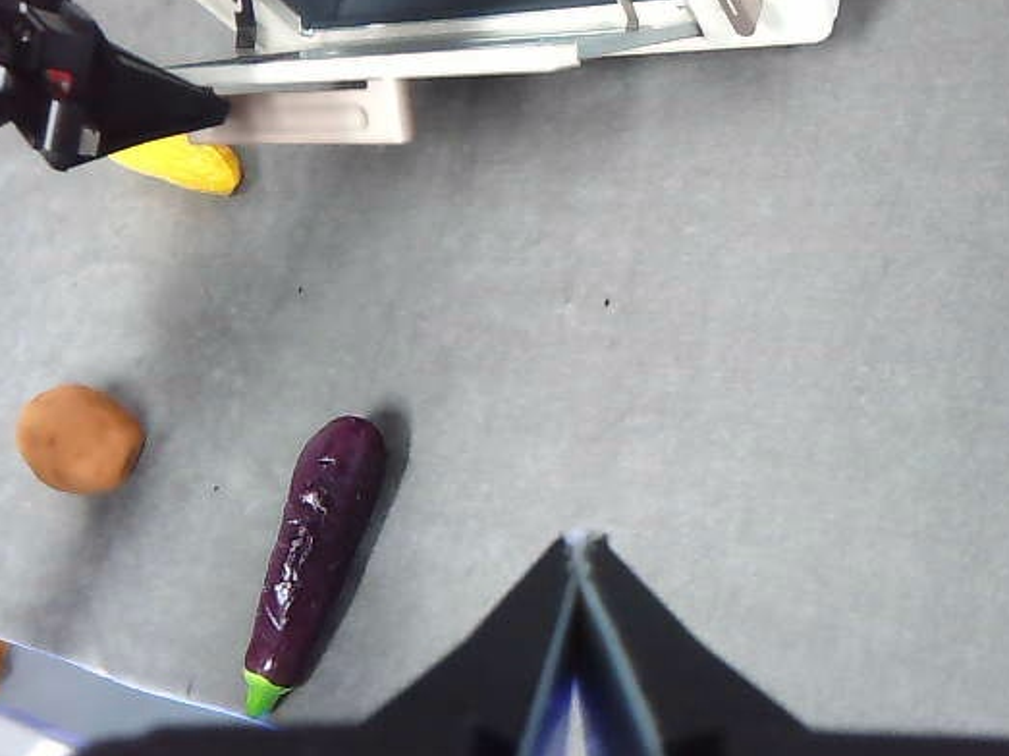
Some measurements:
Input: How broad is the potato at <80, 440>?
Output: 75mm
Input: What's the depth of the potato at <80, 440> in this frame?
Output: 534mm
Input: From this vantage point, how far off is the eggplant?
Output: 471mm
